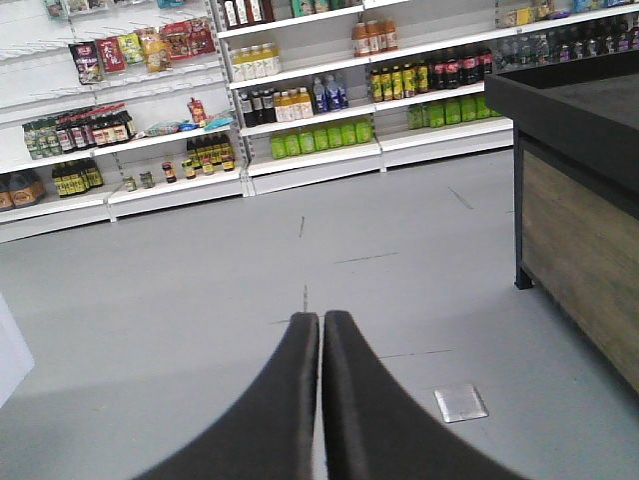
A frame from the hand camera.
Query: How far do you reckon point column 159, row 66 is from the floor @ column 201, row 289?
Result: 1.83 meters
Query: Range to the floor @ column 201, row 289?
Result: 2.19 meters
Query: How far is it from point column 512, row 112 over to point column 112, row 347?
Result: 1.61 meters
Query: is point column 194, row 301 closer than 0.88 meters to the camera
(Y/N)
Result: N
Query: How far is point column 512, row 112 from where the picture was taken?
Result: 1.38 meters
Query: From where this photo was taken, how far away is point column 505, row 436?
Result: 1.23 meters
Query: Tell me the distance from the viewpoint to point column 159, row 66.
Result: 3.31 meters
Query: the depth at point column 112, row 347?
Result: 1.89 meters
